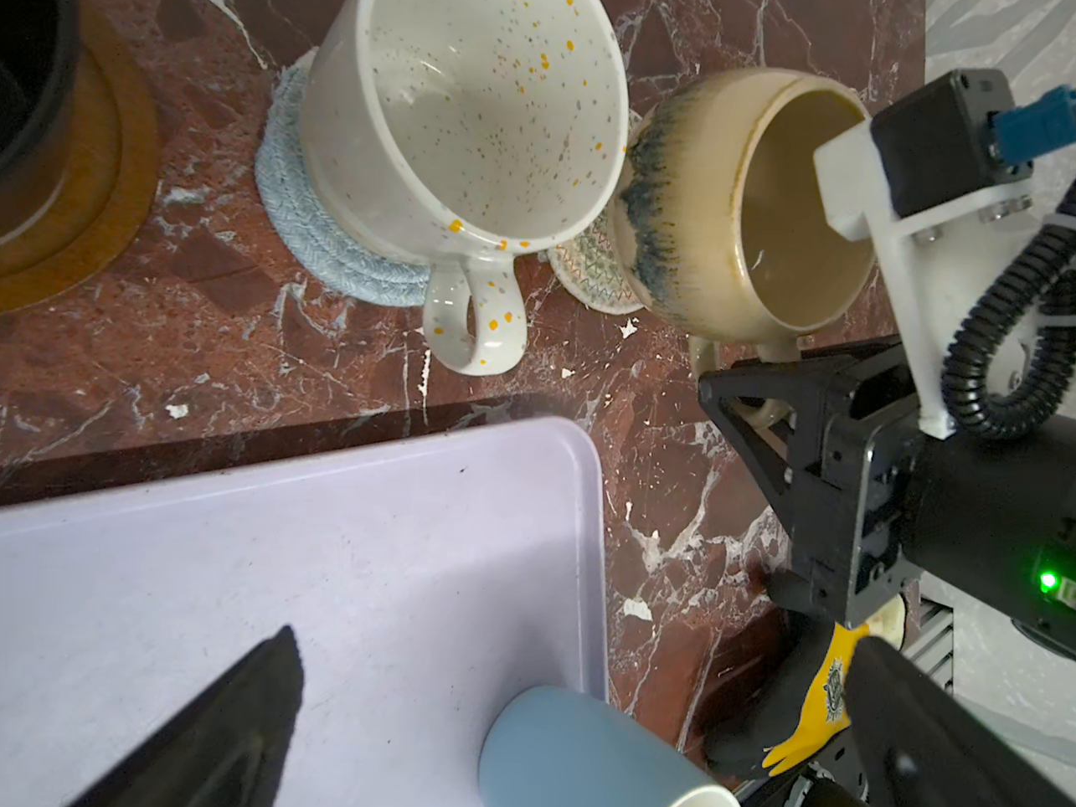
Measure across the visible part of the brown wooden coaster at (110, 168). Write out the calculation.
Actual size ≈ 8.1 cm
Edges: (18, 309), (136, 61)
Apparent size = √((136 − 18)² + (309 − 61)²) = 275 px
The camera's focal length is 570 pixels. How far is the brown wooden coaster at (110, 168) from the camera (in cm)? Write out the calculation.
Depth = focal length × actual size ÷ apparent size = 570 × 8.1 ÷ 275 = 16.8 cm
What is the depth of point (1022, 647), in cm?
58.3
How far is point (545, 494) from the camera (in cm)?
29.3
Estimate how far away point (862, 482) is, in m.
0.157
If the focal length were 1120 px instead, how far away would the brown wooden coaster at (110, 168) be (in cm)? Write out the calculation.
Depth = focal length × actual size ÷ apparent size = 1120 × 8.1 ÷ 275 = 33.0 cm
